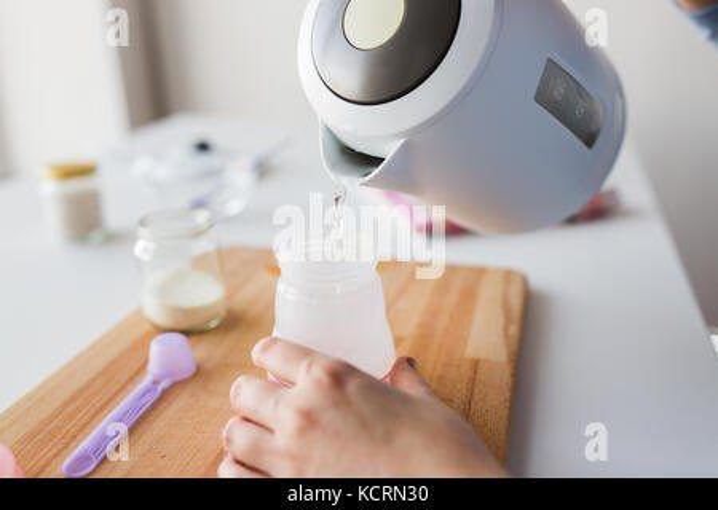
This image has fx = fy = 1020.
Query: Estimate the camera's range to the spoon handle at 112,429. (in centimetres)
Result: 61.0 cm
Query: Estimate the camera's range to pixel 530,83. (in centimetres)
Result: 60.1 cm
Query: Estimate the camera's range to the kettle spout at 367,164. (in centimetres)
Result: 63.4 cm
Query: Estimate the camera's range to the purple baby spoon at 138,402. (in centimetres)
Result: 63.6 cm
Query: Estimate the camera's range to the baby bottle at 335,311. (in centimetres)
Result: 61.0 cm
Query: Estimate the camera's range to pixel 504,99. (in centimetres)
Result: 59.3 cm
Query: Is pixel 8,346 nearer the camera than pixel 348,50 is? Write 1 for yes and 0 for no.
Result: 0
